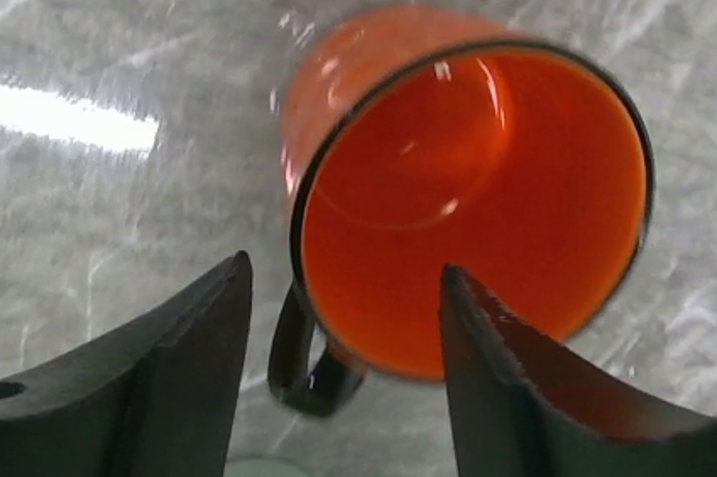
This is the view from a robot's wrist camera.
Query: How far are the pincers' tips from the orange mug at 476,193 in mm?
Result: 101mm.
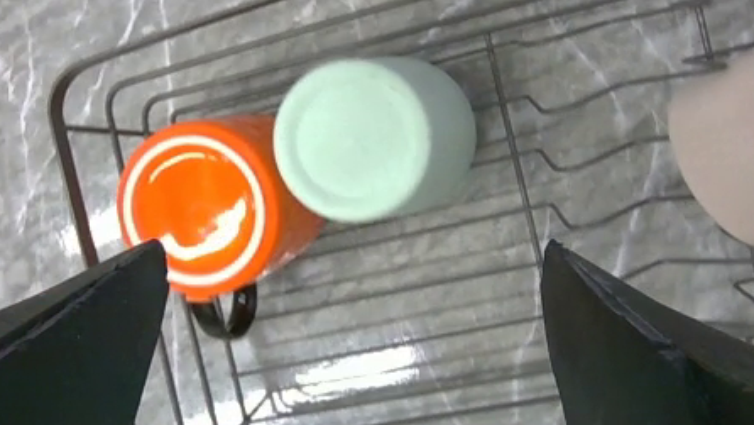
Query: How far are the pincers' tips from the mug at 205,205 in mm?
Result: 172mm.
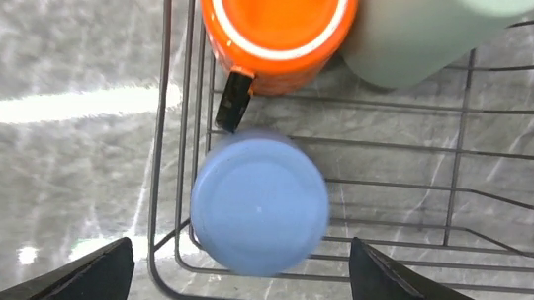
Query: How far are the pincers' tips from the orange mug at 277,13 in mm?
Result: 128mm.
